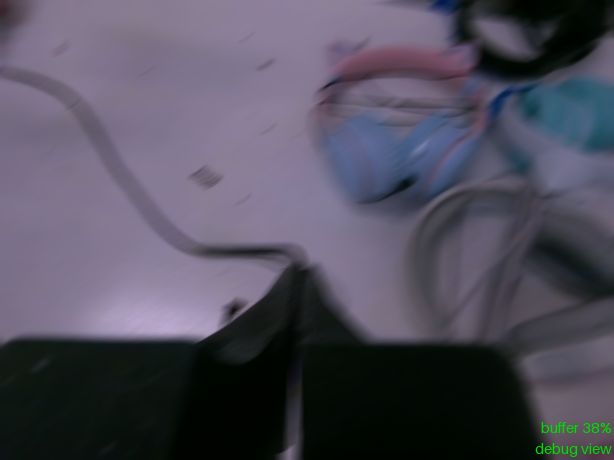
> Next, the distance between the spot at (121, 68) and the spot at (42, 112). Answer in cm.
10.1
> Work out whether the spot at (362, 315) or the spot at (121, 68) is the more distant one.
spot at (121, 68)
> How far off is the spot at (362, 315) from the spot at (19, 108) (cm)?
44.2
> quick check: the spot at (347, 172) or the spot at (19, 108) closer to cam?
spot at (347, 172)
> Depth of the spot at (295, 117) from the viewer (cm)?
43.1
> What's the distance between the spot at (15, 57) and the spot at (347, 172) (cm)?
43.4
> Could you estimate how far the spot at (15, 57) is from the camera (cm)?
45.0
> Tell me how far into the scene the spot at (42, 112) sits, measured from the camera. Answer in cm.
42.2
